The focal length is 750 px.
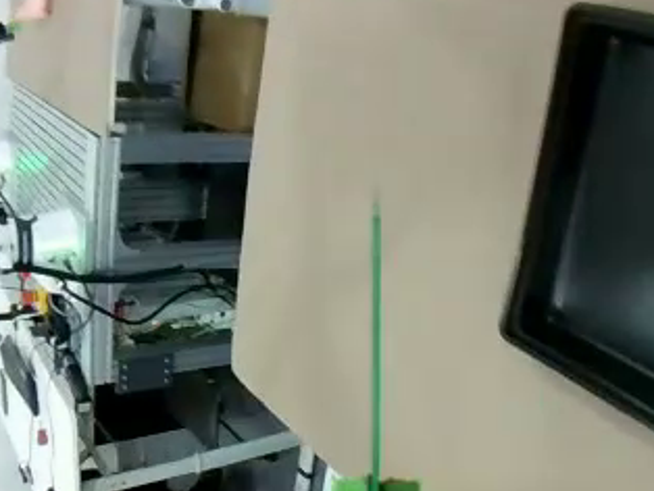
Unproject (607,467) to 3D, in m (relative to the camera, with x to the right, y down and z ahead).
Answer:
(0.158, 0.123, 0.386)

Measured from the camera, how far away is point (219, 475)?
2.767 metres

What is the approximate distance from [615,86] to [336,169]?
0.849 feet

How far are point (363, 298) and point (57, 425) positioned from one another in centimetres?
146.5

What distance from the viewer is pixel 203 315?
227.8cm

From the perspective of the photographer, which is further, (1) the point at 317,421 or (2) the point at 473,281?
(1) the point at 317,421

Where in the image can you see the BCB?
[378, 344]

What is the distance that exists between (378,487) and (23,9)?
2159mm

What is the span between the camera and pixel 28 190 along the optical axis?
2089mm

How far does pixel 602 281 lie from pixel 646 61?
0.398ft

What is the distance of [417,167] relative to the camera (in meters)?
0.507

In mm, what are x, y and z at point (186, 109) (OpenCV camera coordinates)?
(-384, -376, 2000)

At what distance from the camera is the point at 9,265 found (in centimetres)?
155.5

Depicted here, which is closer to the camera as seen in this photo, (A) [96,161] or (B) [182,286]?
(A) [96,161]

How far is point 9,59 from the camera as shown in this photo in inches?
88.41

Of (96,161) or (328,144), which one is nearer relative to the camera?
(328,144)

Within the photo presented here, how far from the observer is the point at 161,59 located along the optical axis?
2129 millimetres

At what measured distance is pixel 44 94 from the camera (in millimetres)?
1865
